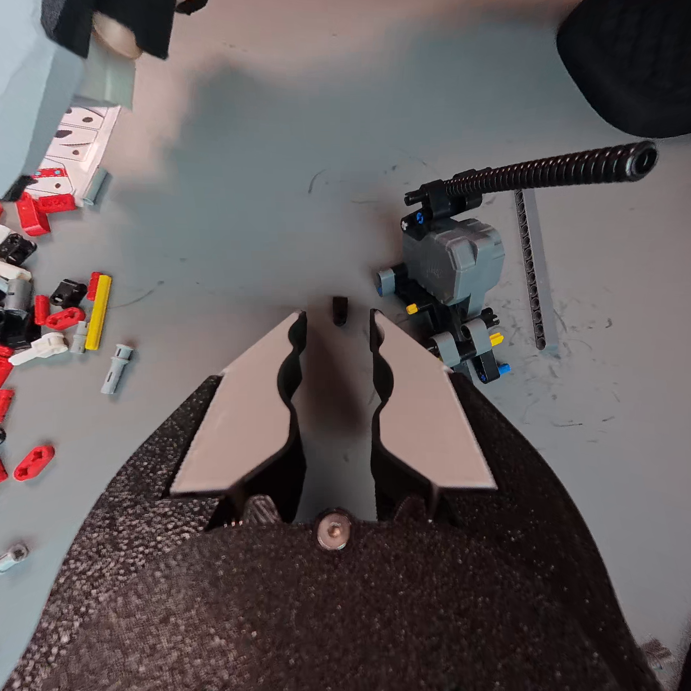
Tell which is farther away: the spot at x=351, y=26 or the spot at x=152, y=311. Reply in plain English.
=> Between the spot at x=351, y=26 and the spot at x=152, y=311, the greater distance from the camera belongs to the spot at x=351, y=26.
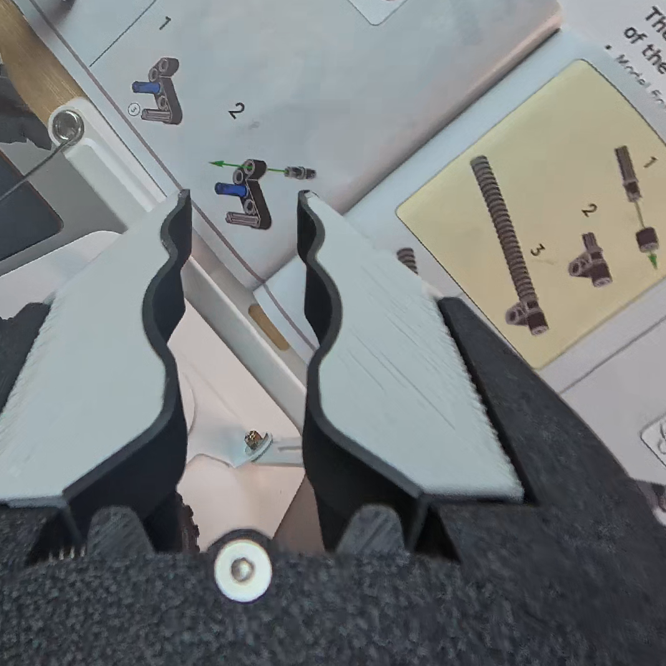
Tell which is farther away: the spot at x=534, y=148 or the spot at x=569, y=623. Reply in plain English.
=> Between the spot at x=534, y=148 and the spot at x=569, y=623, the greater distance from the camera belongs to the spot at x=534, y=148.
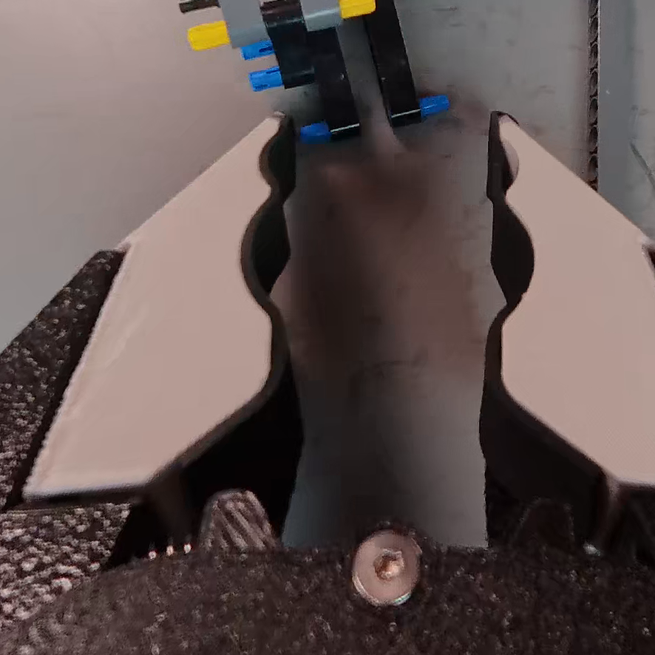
Tell which is farther away: the spot at x=112, y=416 or the spot at x=187, y=168. Reply in plain English.
=> Between the spot at x=112, y=416 and the spot at x=187, y=168, the greater distance from the camera belongs to the spot at x=187, y=168.
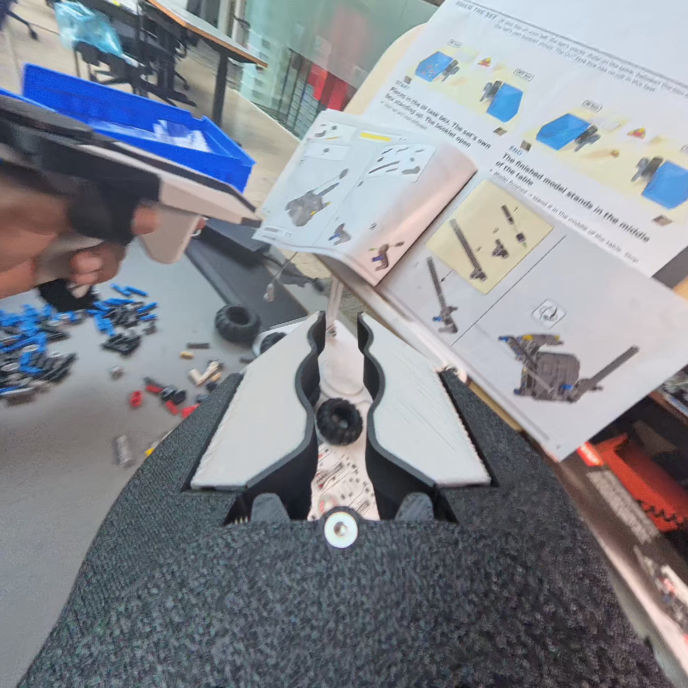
Tell which is farther away: the spot at x=0, y=406 or the spot at x=98, y=620. Reply in plain English.
=> Between the spot at x=0, y=406 and the spot at x=98, y=620, the greater distance from the camera belongs to the spot at x=0, y=406.
